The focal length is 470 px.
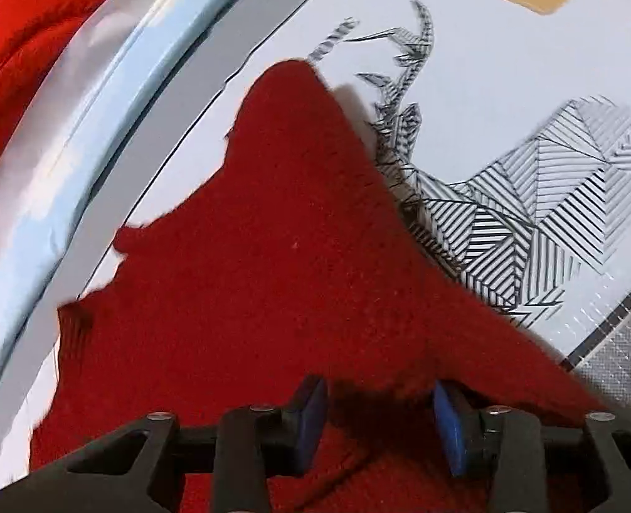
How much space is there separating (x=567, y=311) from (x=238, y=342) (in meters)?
0.142

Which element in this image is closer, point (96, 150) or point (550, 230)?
point (550, 230)

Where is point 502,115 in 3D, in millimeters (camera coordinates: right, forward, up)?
(85, 199, 66)

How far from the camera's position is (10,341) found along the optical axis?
546mm

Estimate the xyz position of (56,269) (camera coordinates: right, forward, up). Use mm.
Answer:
(-315, 507, -12)

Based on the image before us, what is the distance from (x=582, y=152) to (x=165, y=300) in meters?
0.228

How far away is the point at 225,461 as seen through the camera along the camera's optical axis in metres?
0.075

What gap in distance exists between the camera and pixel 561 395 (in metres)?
0.117

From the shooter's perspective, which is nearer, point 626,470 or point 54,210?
point 626,470

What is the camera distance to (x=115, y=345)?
30.5cm

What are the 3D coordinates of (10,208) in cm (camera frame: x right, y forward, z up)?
(-46.4, 60.0, 7.6)

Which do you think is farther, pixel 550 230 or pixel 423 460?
pixel 550 230

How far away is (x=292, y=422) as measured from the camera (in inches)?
3.84

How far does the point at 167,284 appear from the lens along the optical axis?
26.5 cm

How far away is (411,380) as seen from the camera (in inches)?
5.95

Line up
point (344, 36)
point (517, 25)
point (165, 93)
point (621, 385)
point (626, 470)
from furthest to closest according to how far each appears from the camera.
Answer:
point (165, 93) → point (344, 36) → point (517, 25) → point (621, 385) → point (626, 470)

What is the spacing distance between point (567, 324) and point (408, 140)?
12.2 cm

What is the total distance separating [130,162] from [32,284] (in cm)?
23.1

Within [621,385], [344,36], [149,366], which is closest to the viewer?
[621,385]

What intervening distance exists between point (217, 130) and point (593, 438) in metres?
0.334

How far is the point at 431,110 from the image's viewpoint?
0.226m

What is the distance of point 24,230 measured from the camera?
57.5cm

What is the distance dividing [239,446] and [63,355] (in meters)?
0.343
